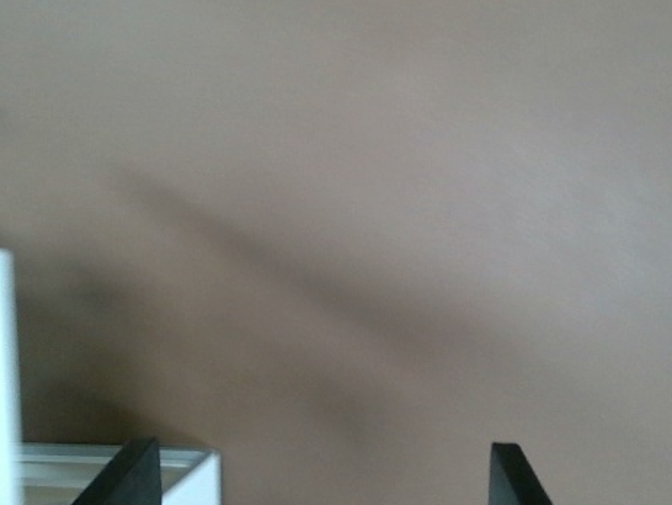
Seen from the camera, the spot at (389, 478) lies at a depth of 0.47 m.
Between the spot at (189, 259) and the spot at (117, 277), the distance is 0.07 m.
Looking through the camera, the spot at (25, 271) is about 0.55 m away.
